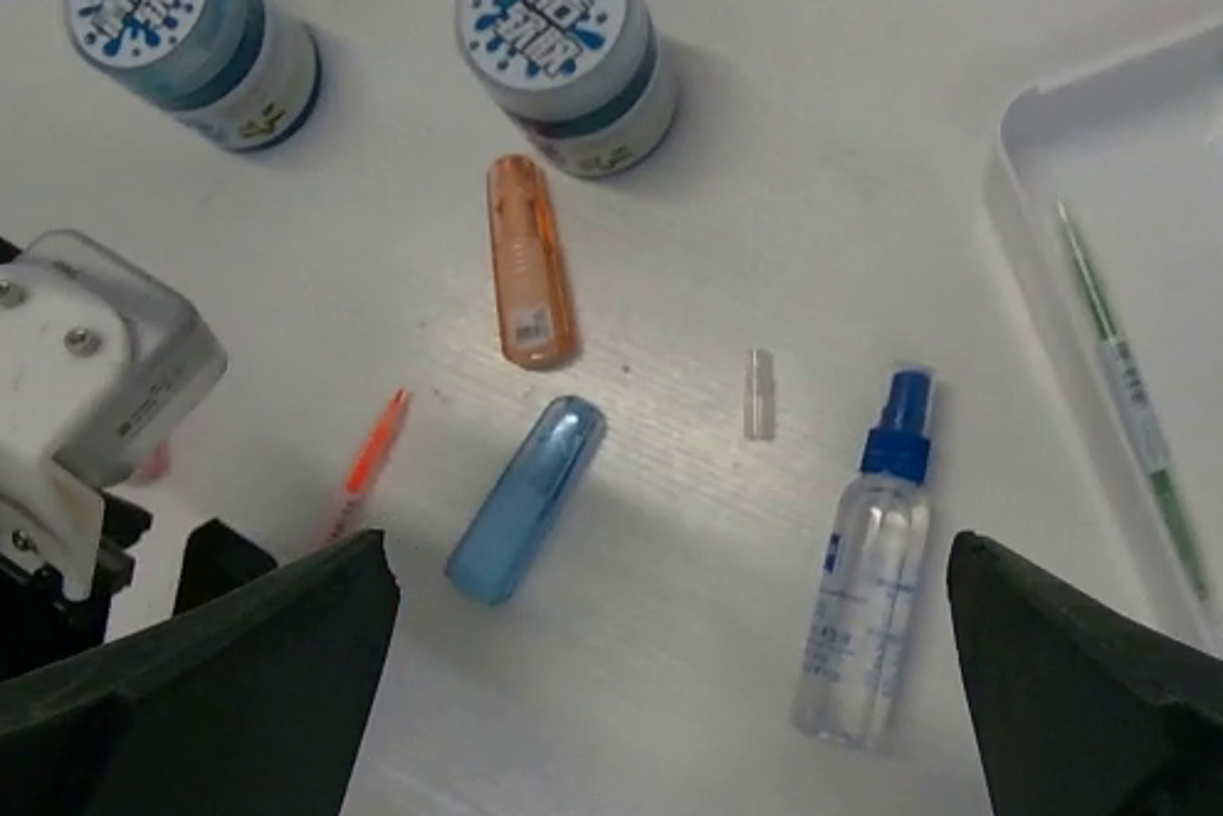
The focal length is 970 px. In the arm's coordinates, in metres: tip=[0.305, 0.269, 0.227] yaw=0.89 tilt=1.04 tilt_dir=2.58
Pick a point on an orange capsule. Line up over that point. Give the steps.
Orange capsule: pixel (529, 260)
Spot straight below the gripper: (806, 577)
Error right in the image ≈ -0.102 m
Error up in the image ≈ 0.119 m
Image right, in the arm's axes = (cos(yaw), sin(yaw)) = (cos(0.89), sin(0.89)) = (0.629, 0.777)
Image up, in the arm's axes = (-sin(yaw), cos(yaw)) = (-0.777, 0.629)
Move = error right * image right + error up * image up = -0.102 * (0.629, 0.777) + 0.119 * (-0.777, 0.629) = (-0.157, -0.004) m
Target = tip + move = (0.305, 0.269) + (-0.157, -0.004) = (0.148, 0.265) m
Length of the move = sqrt((-0.157)^2 + (-0.004)^2) = 0.157 m
Lined up to begin with (within 0.02 m)? 0.157 >= 0.02, so no
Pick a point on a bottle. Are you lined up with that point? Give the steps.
Bottle: pixel (863, 602)
Spot straight below the gripper: (806, 577)
Error right in the image ≈ 0.021 m
Error up in the image ≈ -0.009 m
Image right, in the arm's axes = (cos(yaw), sin(yaw)) = (cos(0.89), sin(0.89)) = (0.629, 0.777)
Image up, in the arm's axes = (-sin(yaw), cos(yaw)) = (-0.777, 0.629)
Move = error right * image right + error up * image up = 0.021 * (0.629, 0.777) + (-0.009) * (-0.777, 0.629) = (0.020, 0.011) m
Target = tip + move = (0.305, 0.269) + (0.020, 0.011) = (0.325, 0.280) m
Length of the move = sqrt(0.020^2 + 0.011^2) = 0.023 m
Lined up (within 0.02 m)? 0.023 >= 0.02, so no
